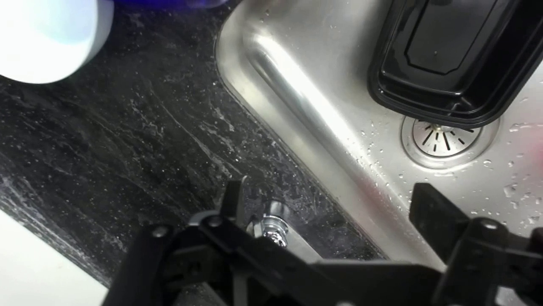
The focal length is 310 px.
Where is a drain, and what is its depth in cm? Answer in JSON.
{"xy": [442, 147], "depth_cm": 40.3}
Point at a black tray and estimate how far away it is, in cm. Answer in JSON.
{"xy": [459, 54], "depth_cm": 34.4}
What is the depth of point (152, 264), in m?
0.09
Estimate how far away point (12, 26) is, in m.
0.22
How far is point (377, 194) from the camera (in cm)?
42.0
